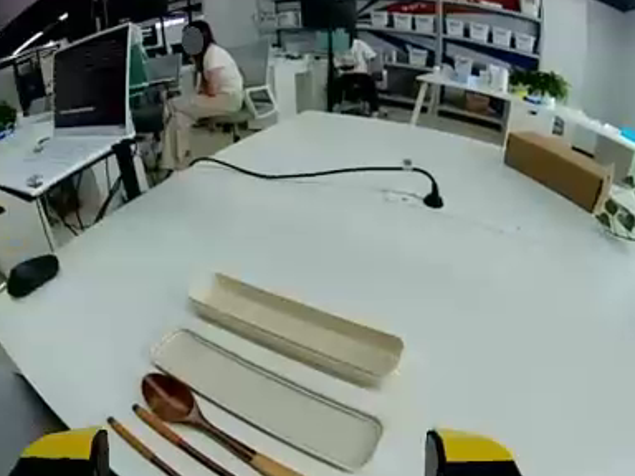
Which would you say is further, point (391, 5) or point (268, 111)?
point (391, 5)

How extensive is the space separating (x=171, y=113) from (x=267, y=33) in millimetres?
3444

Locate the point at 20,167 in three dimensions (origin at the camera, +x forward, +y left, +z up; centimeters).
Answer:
(58.5, 66.9, 19.3)

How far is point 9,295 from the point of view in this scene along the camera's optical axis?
0.390m

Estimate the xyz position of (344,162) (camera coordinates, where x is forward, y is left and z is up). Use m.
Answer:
(0.803, -0.066, 0.175)

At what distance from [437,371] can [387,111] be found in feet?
15.771

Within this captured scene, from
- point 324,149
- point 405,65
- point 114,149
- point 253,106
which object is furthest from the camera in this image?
point 405,65

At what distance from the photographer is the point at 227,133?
8.922ft

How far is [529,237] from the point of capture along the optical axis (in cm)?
55.8

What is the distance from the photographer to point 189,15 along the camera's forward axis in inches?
188.21

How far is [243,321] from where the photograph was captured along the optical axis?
356 mm

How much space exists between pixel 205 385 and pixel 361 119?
3.516ft

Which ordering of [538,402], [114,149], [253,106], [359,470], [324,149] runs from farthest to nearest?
[253,106] → [324,149] → [114,149] → [538,402] → [359,470]

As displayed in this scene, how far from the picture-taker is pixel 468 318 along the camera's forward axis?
1.275 ft

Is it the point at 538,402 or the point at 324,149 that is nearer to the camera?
the point at 538,402

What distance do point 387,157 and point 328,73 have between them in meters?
4.177

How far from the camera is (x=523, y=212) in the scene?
0.642 meters

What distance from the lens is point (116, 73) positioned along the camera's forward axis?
0.602 metres

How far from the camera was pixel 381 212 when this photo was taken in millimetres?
599

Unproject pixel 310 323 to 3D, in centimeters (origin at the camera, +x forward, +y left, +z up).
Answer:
(36.5, 0.7, -9.0)

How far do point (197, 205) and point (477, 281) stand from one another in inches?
19.15

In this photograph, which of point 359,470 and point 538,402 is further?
point 538,402

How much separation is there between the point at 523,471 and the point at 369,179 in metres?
0.597
